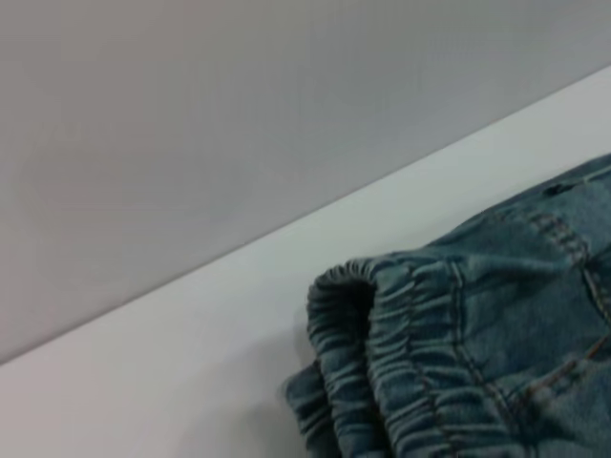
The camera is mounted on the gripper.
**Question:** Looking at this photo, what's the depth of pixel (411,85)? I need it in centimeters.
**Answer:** Approximately 33.2 cm

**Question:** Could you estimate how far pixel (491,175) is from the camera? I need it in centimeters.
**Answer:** Approximately 34.9 cm

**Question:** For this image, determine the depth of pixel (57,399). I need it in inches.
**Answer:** Approximately 10.9 in

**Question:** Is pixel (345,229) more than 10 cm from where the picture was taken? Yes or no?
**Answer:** Yes

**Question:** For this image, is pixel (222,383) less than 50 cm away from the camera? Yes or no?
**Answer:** Yes

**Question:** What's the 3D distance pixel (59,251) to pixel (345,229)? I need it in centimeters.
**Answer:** Approximately 15.0 cm

